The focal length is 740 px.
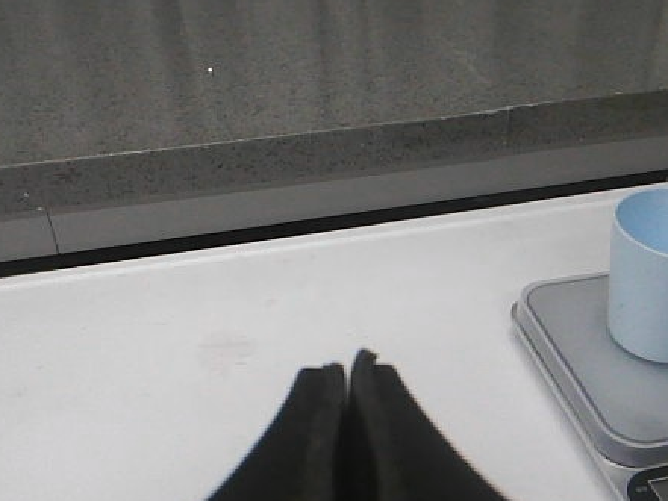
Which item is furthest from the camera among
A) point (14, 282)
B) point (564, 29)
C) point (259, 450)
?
point (564, 29)

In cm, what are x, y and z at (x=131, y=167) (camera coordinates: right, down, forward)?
(-15.3, -6.3, 56.2)

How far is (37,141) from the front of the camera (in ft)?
1.898

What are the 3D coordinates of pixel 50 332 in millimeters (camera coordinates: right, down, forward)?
(-202, 58, 536)

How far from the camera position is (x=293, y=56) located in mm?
718

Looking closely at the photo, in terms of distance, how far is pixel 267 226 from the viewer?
630 mm

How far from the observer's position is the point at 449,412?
459 millimetres

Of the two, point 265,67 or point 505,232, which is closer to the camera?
point 505,232

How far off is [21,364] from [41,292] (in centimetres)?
8.0

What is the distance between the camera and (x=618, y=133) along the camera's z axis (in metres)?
0.638

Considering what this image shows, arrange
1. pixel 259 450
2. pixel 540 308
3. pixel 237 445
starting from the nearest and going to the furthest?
pixel 259 450
pixel 237 445
pixel 540 308

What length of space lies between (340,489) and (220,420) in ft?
1.223

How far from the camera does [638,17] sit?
0.783m

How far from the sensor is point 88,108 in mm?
628

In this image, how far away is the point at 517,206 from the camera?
65.8cm

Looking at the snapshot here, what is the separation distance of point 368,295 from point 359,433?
0.457 m

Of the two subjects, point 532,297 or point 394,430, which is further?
point 532,297

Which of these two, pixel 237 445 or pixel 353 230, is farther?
pixel 353 230

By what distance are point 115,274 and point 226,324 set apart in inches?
4.54

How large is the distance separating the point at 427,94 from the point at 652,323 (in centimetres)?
29.0

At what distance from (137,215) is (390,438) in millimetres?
531

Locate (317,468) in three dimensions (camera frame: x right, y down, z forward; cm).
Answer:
(-0.2, 2.6, 8.8)

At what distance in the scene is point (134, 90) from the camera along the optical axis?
2.166ft
